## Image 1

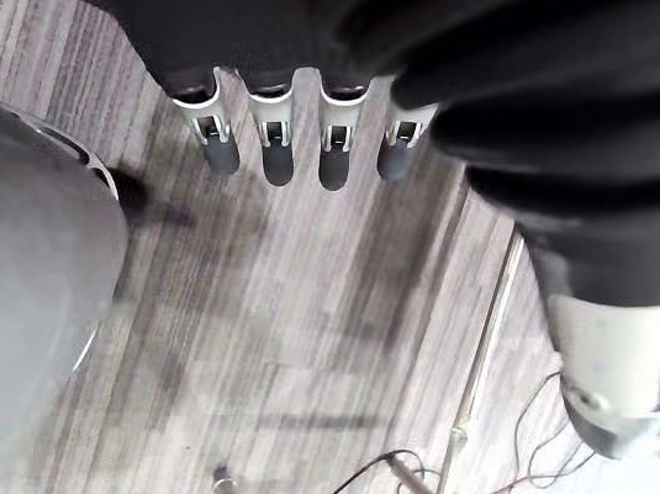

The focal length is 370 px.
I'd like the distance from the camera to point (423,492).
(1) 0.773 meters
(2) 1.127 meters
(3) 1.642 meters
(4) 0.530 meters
1

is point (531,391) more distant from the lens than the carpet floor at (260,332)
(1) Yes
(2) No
1

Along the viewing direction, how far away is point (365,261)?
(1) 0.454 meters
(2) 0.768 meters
2

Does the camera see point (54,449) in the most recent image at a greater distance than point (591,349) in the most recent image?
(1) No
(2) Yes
2

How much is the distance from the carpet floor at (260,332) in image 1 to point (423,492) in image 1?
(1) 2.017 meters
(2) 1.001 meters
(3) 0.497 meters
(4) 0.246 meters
3

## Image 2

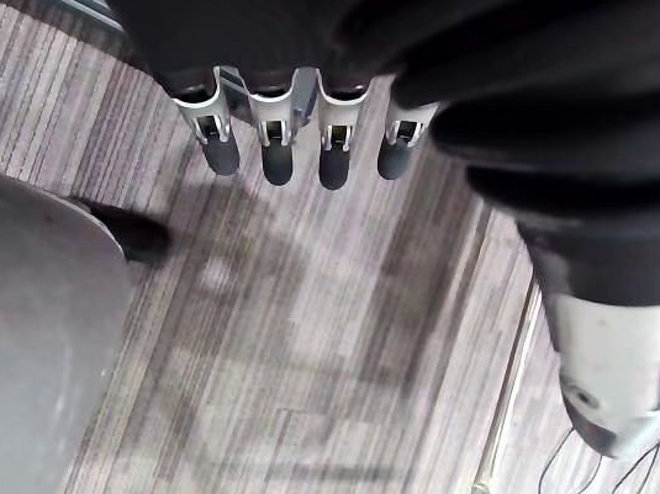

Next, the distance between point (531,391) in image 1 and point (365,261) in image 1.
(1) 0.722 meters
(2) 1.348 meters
1

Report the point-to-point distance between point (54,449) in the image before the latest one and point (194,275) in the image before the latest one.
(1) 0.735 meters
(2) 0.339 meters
2

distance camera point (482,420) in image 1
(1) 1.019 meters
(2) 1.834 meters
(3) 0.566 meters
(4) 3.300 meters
1

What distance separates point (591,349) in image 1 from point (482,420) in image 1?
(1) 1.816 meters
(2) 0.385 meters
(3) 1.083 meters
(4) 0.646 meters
3

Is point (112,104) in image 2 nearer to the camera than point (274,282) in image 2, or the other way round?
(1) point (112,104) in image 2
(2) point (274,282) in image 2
1

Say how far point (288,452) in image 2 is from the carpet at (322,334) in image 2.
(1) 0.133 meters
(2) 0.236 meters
2

